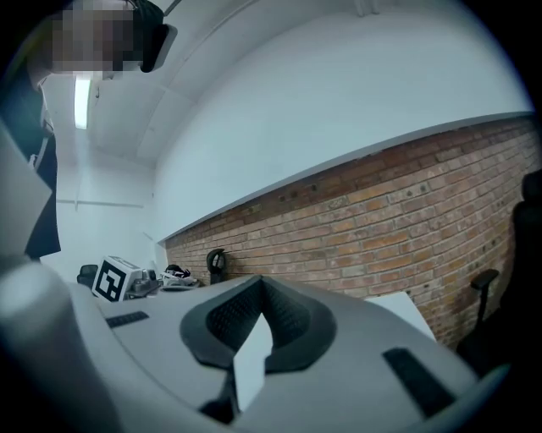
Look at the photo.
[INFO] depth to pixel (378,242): 48.2 cm
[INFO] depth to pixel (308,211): 66.9 cm
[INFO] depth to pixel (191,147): 113.7 cm
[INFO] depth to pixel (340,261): 57.0 cm
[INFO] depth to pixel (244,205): 90.7 cm
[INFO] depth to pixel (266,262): 79.2 cm
